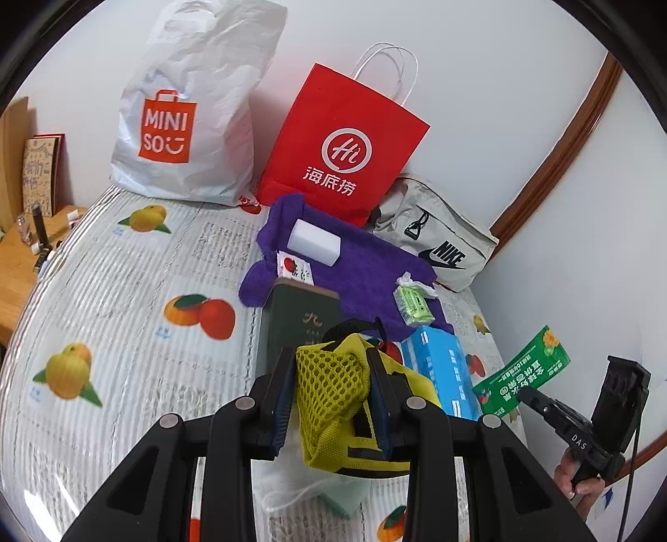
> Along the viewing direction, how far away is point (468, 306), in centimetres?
60.3cm.
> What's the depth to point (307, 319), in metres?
0.248m.
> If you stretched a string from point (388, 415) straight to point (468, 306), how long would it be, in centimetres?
63.4cm.
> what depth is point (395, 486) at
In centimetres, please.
22.6cm.
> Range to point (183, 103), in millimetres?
207mm.
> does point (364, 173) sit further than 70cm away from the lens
No.
